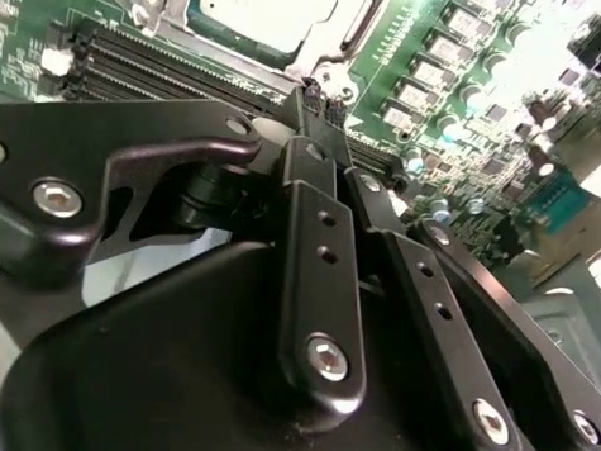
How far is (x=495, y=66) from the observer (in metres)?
0.190

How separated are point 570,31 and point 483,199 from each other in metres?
0.078

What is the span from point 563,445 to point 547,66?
0.153 metres

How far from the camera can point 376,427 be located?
0.245ft

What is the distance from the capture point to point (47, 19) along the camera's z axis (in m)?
0.186

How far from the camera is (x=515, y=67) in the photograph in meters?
0.197

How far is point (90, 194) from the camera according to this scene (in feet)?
0.257

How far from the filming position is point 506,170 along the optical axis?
22.8cm

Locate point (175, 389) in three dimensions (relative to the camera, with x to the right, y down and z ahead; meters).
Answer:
(-0.016, 0.021, 0.063)

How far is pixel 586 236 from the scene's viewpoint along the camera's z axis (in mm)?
217

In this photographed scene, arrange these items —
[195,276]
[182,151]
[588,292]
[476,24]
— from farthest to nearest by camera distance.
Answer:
[588,292], [476,24], [182,151], [195,276]

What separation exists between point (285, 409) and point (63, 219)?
42 mm

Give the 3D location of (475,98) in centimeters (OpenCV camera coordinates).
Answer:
(6.7, -4.9, 19.7)

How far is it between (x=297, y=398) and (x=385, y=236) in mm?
55

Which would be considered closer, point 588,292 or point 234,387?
point 234,387

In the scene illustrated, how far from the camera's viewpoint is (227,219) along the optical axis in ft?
0.387

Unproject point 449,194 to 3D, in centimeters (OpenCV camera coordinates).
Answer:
(6.8, -1.4, 23.5)

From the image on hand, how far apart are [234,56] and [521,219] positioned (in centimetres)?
15.2

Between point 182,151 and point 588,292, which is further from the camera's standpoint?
point 588,292

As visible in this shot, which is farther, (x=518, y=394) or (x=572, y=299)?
(x=572, y=299)

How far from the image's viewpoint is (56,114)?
8.9cm

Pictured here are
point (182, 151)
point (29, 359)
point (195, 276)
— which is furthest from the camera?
point (182, 151)
